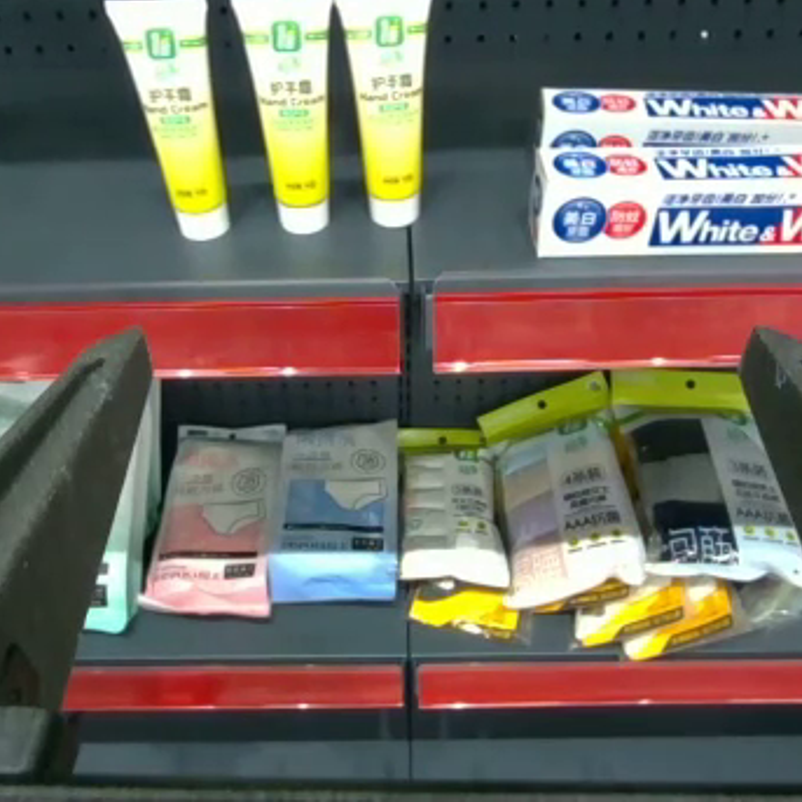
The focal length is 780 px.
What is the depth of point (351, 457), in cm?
79.0
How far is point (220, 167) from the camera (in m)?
0.401
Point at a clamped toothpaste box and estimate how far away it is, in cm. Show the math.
Pixel: (644, 202)
Edge pixels: (758, 147), (759, 250)
Span in pixels = sqrt((759 - 758)^2 + (250 - 147)^2) = 103 px
Real span: about 5.1 cm
Distance = focal length * real span / span in pixels = 780 * 5.1 / 103 = 38.6 cm
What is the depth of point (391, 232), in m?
0.420
